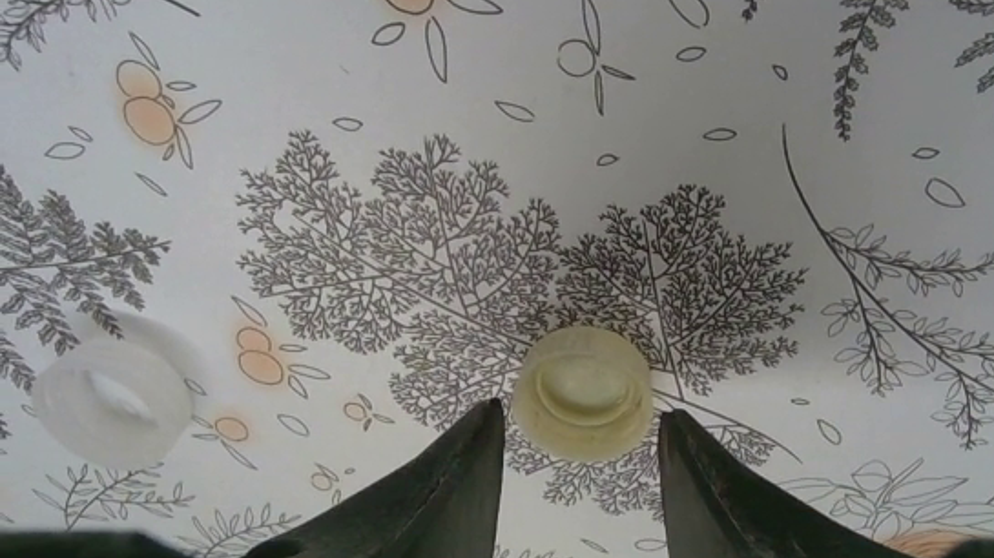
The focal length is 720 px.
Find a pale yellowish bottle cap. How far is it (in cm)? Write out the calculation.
Position in the image: (580, 403)
Edges: (515, 393), (650, 393)
Size in pixels = 650 - 515 = 135 px
True size ≈ 3.0 cm
Depth = focal length × true size / size in pixels = 720 × 3.0 / 135 = 16.0 cm
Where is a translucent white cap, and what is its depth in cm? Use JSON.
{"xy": [112, 402], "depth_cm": 16.9}
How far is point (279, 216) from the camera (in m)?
0.150
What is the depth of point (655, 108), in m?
0.131
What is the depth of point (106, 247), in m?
0.159
